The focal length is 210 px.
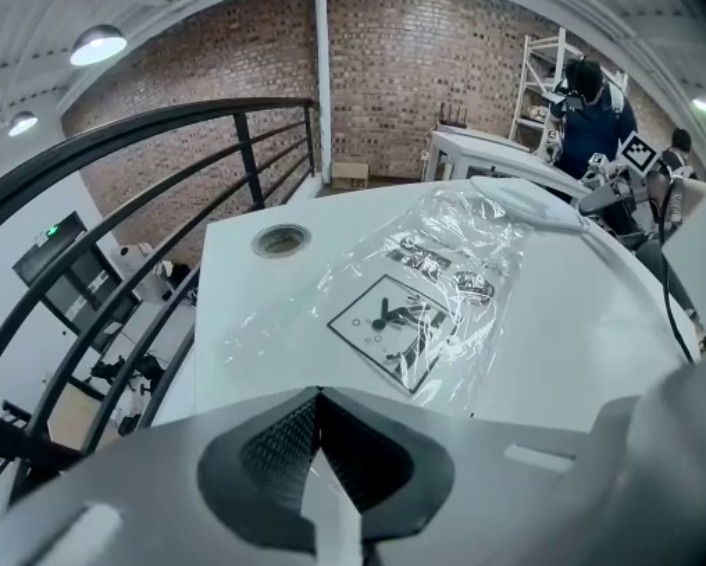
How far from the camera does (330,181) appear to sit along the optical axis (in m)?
2.335

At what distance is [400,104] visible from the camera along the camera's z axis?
186.1 cm

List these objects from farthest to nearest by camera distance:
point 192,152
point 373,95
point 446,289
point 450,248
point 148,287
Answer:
point 148,287 → point 192,152 → point 373,95 → point 450,248 → point 446,289

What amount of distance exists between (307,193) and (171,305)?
1.736 m

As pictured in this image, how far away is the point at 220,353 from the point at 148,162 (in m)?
4.133

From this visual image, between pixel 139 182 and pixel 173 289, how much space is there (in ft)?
8.204

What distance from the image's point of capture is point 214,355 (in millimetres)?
124

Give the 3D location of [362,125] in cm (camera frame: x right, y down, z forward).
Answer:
(15.1, -173.7, 204.4)

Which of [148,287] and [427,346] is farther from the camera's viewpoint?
[148,287]

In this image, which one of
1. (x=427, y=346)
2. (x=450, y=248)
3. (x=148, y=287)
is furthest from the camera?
(x=148, y=287)

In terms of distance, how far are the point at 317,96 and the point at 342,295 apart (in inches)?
103.48

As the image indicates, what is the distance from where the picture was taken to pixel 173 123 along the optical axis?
428mm

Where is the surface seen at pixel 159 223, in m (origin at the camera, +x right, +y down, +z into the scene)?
(-3.611, -1.169, 2.904)

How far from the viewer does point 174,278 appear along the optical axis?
365.5cm

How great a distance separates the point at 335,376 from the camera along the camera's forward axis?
0.125 metres

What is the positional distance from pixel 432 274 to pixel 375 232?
82 mm

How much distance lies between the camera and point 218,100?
59.3 cm

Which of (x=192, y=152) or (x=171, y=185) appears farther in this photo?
(x=192, y=152)

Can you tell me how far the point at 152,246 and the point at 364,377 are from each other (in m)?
5.422

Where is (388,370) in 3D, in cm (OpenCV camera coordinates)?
(2.4, 5.6, 13.0)

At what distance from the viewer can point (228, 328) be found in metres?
0.139

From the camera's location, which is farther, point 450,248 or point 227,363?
point 450,248

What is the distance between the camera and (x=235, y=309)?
152 millimetres
